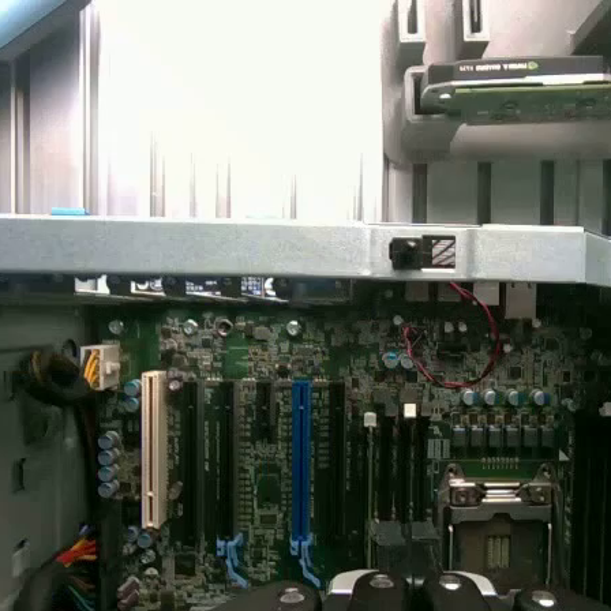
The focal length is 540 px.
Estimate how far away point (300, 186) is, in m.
0.318
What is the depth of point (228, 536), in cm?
30.4
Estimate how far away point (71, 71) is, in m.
0.307
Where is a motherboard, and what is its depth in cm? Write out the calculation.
Position in the image: (284, 442)
Edges: (100, 473), (572, 433)
Size in the image = √((572 - 100)² + (473 - 433)²) = 474 px
Physical size ≈ 27.4 cm
Distance from the camera = focal length × physical size / size in the image = 540 × 27.4 / 474 = 31.2 cm
